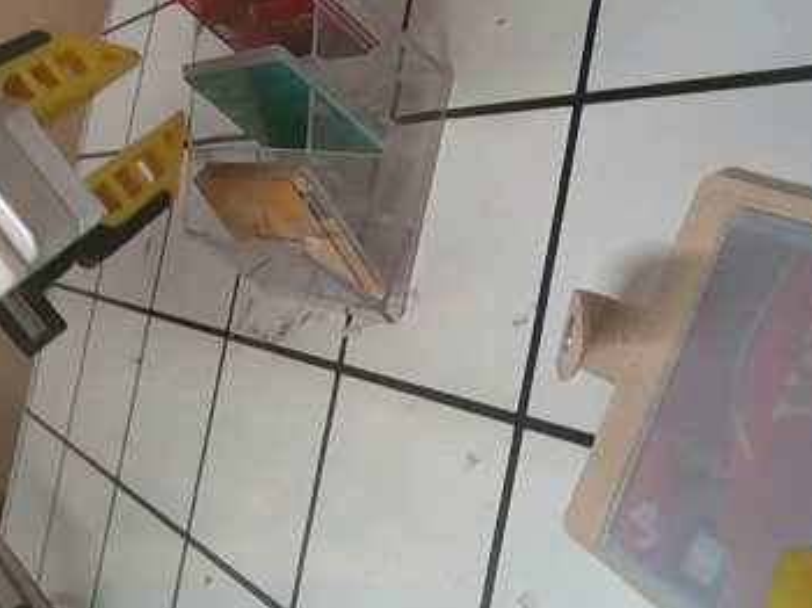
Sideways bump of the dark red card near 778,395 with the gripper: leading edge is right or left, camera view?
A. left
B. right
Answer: B
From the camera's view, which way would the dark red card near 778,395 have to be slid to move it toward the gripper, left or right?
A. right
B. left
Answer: B
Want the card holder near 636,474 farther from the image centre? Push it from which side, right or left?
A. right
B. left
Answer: B
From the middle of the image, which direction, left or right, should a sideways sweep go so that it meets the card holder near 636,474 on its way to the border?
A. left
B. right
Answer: B
